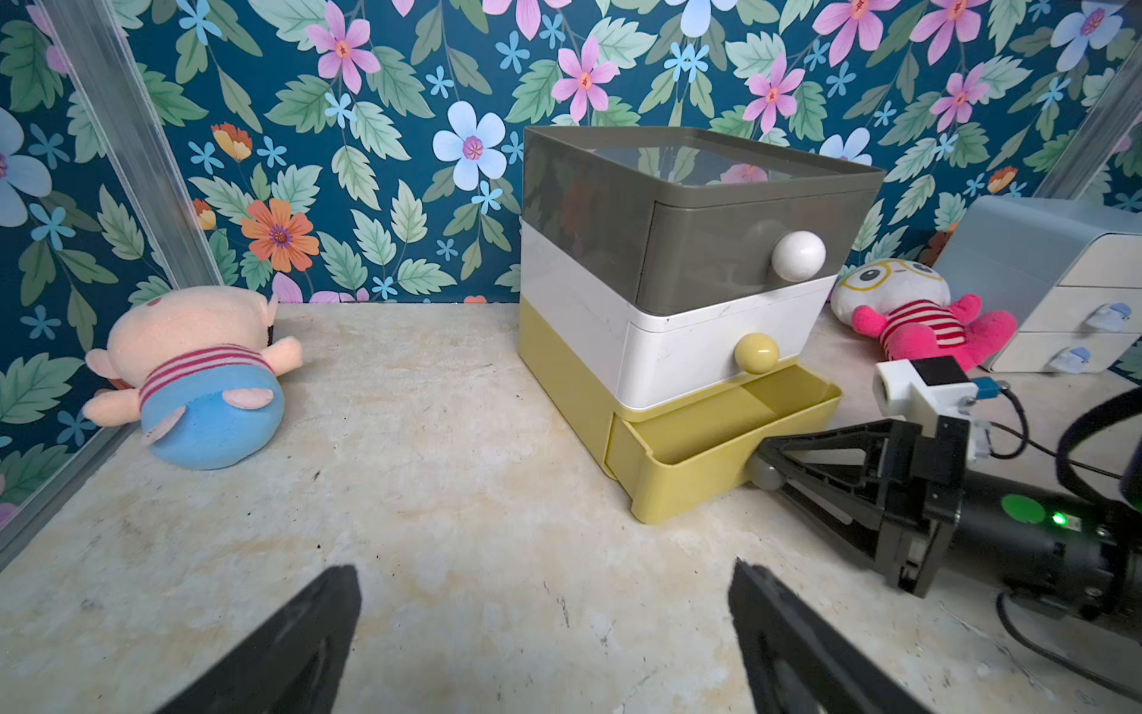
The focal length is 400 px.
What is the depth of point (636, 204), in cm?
23.2
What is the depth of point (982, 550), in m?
0.205
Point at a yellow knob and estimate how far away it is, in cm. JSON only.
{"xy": [755, 353], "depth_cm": 28.1}
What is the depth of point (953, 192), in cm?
57.8
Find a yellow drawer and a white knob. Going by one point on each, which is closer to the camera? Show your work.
Yellow drawer: pixel (696, 467), depth ~ 27.4 cm
White knob: pixel (799, 254), depth ~ 24.1 cm
Depths: 24.1 < 27.4
Answer: white knob
